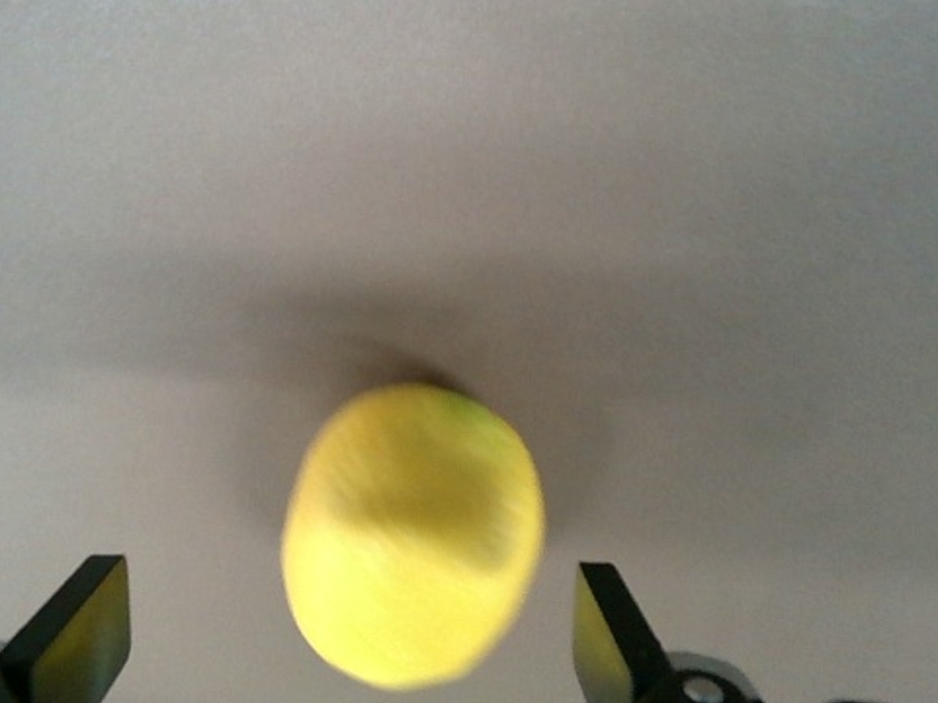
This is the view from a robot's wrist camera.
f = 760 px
### Verify: width of the lemon at pixel 415,518 > 11 centimeters?
no

### Along the viewing direction, how far away is the lemon at pixel 415,518? Use a full sentence.
As far as I can tell, the lemon at pixel 415,518 is 16.6 centimeters from the camera.

